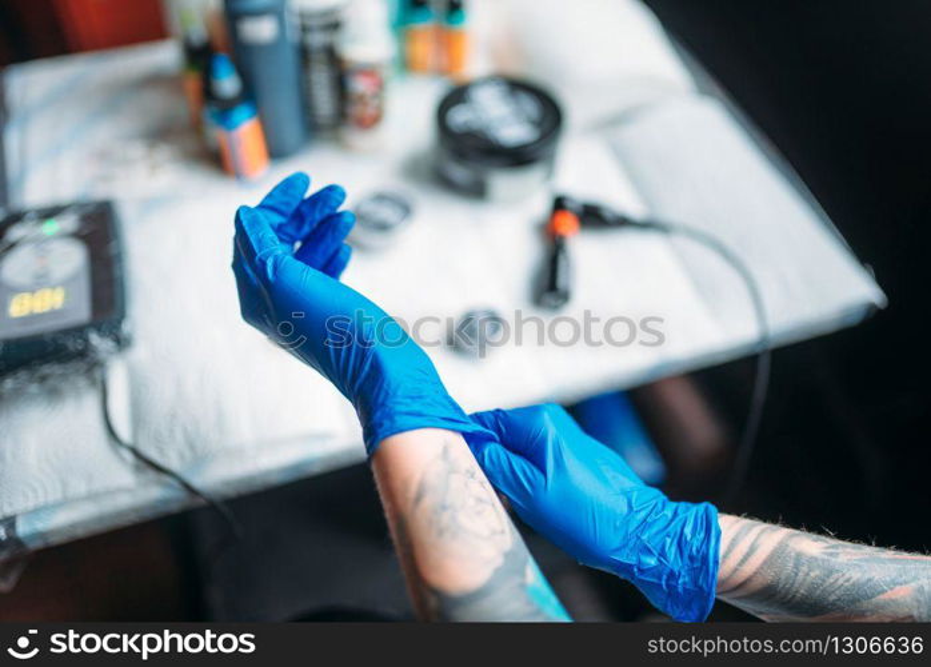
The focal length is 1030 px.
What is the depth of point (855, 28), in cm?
82.1
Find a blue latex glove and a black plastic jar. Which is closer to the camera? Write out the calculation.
Blue latex glove: at (334, 312), depth ≈ 60.7 cm
Black plastic jar: at (498, 138), depth ≈ 79.1 cm
Depths: 60.7 < 79.1
Closer to the camera: blue latex glove
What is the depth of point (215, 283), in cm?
74.8
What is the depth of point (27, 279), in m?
0.701
